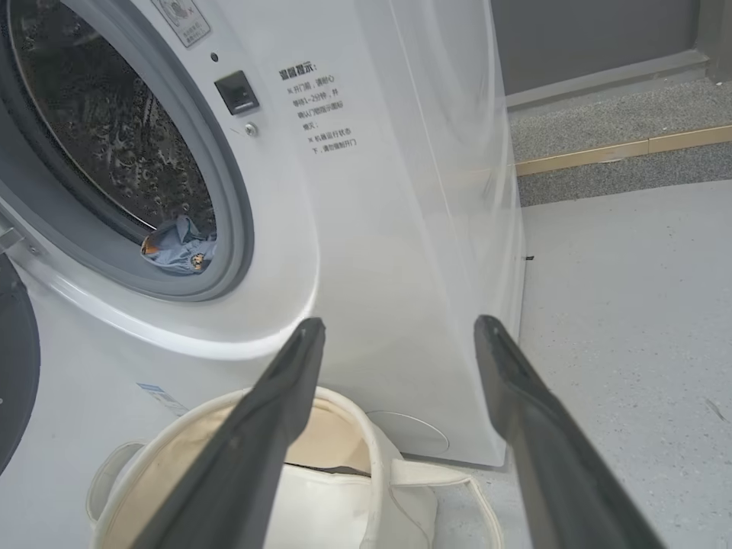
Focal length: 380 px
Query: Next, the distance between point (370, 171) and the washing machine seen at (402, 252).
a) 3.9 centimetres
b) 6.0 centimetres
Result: b
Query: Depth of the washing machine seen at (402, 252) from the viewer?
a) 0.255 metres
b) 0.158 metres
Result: a
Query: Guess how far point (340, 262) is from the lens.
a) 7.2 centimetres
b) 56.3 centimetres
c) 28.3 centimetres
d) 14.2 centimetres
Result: c
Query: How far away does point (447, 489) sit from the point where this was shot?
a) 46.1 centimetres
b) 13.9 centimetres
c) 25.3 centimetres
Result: a
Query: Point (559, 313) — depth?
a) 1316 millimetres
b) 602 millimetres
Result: b
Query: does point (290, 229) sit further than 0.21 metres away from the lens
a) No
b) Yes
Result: b
